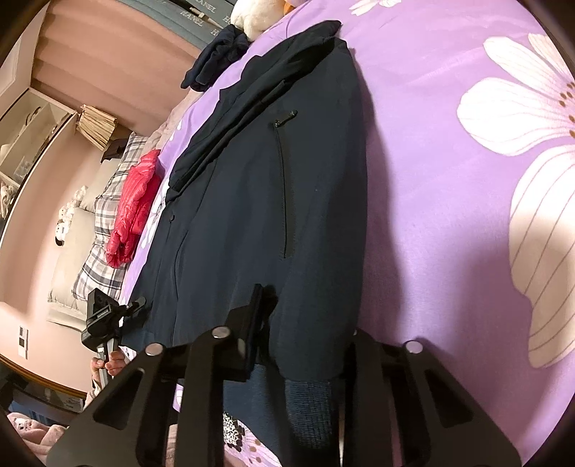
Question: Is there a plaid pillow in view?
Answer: Yes

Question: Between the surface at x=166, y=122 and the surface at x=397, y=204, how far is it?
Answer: 1.702m

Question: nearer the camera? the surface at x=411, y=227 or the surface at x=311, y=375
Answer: The surface at x=311, y=375

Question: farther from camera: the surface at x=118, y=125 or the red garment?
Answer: The surface at x=118, y=125

